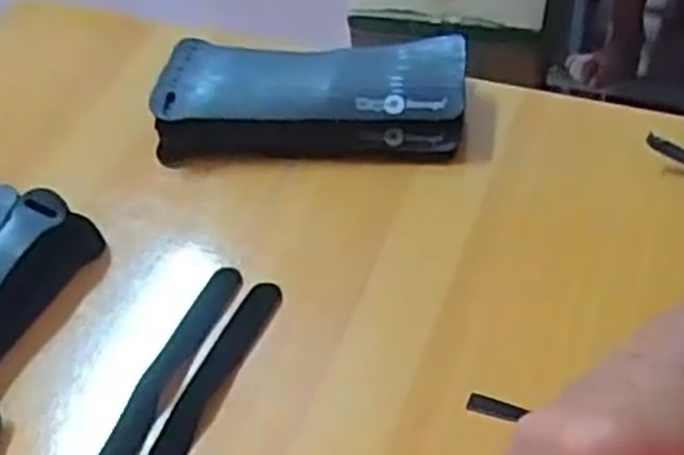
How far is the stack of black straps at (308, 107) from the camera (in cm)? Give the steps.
Opposite edges: (150, 101), (465, 97)
Physical span ≈ 21.4 cm
Span in pixels = √((465 - 150)² + (101 - 97)²) = 315 px
Focal length ≈ 820 px
Distance from the camera = focal length × physical span / span in pixels = 820 × 21.4 / 315 = 55.7 cm
